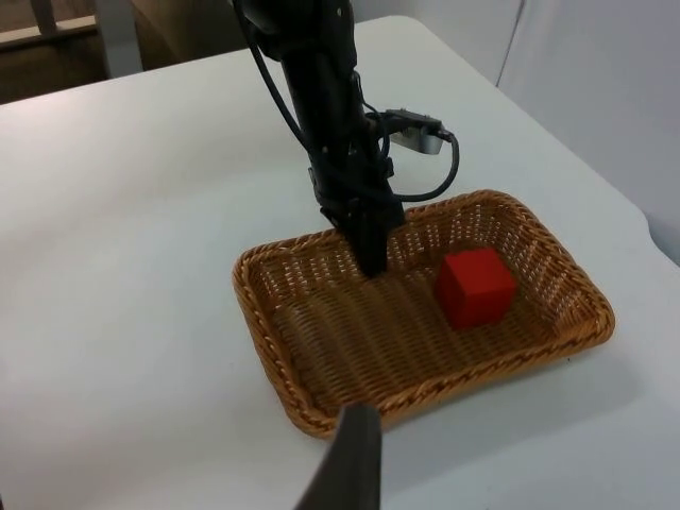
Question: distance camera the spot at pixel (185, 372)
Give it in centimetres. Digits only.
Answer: 56.2

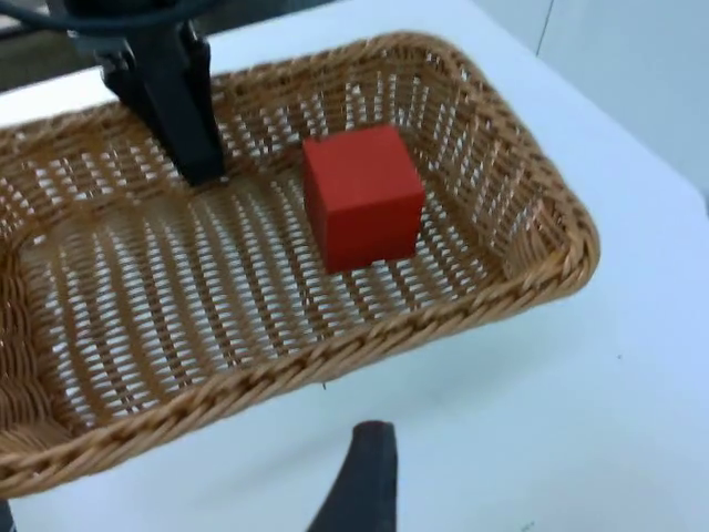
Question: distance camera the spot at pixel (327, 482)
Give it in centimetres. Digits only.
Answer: 50.0

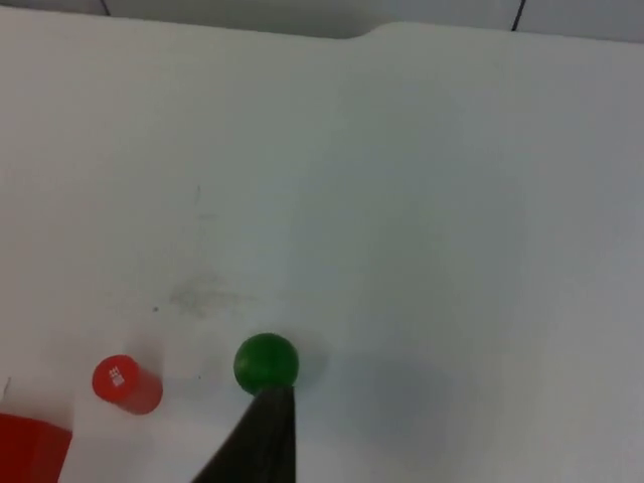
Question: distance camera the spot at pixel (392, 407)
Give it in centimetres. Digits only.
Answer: 43.6

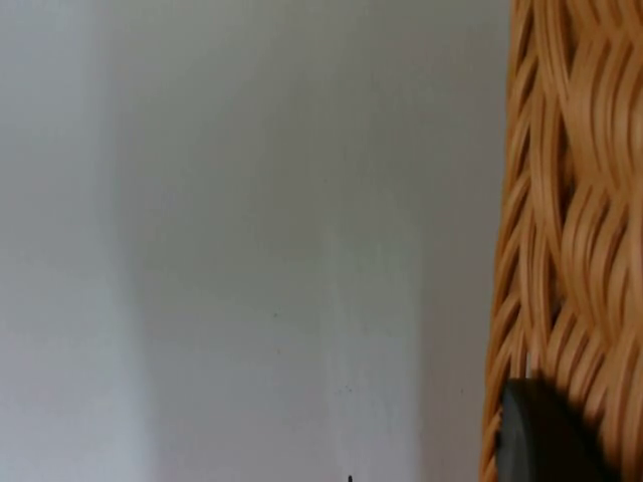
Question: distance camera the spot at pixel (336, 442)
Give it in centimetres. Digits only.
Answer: 18.3

